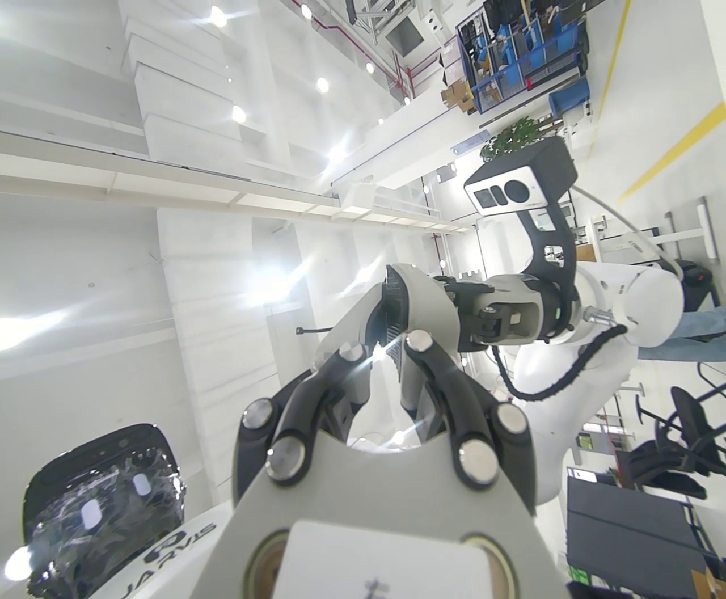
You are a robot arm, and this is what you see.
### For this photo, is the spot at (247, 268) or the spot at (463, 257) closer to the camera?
spot at (247, 268)

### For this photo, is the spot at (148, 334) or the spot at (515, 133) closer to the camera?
spot at (148, 334)

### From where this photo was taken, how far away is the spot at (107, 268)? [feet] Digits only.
11.6

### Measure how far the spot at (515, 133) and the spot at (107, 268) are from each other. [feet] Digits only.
22.8

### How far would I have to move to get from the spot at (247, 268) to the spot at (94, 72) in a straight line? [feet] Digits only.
10.2

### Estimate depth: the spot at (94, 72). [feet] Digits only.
10.6

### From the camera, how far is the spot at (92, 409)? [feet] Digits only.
10.9

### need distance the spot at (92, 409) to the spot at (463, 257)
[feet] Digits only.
26.1

